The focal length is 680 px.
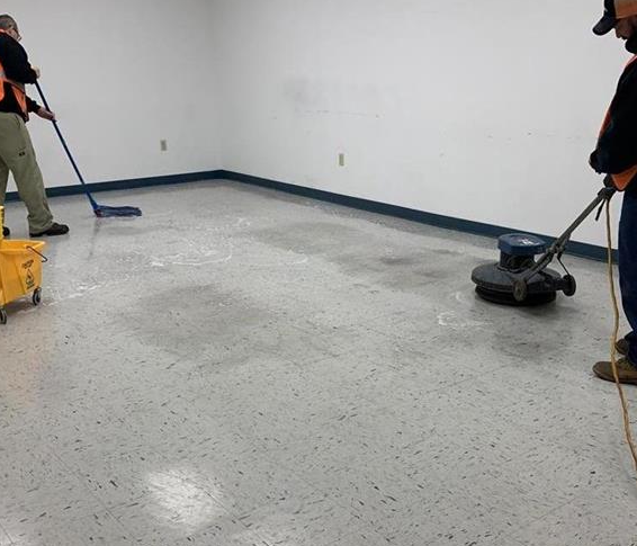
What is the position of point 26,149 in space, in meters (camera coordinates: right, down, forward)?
(-1.90, -0.81, 4.46)

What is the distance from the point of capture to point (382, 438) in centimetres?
214

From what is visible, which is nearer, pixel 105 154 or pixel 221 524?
pixel 221 524

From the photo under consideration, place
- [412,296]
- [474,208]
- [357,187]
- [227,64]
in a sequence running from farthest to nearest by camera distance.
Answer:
[227,64]
[357,187]
[474,208]
[412,296]

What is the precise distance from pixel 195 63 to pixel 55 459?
5.40 meters

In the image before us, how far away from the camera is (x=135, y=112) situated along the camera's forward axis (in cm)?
649

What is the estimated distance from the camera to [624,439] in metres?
2.10

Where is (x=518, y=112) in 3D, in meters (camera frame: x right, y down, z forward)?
(1.22, -0.99, 4.16)

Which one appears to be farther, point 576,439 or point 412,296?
point 412,296

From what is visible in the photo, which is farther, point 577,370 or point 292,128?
point 292,128

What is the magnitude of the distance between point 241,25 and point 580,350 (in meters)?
4.82

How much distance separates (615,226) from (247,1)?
13.1 ft

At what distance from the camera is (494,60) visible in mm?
4223

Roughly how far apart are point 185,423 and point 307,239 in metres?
2.48

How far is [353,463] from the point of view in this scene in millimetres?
2011

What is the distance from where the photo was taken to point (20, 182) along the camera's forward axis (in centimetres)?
452

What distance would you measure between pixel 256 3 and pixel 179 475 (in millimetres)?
5112

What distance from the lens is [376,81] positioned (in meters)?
5.08

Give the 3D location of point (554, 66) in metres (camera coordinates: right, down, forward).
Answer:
(1.36, -1.19, 3.91)

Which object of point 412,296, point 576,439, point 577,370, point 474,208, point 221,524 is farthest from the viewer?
point 474,208

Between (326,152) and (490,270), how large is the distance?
272 centimetres

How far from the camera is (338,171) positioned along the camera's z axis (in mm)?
5626

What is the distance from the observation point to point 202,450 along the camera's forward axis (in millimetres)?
2088
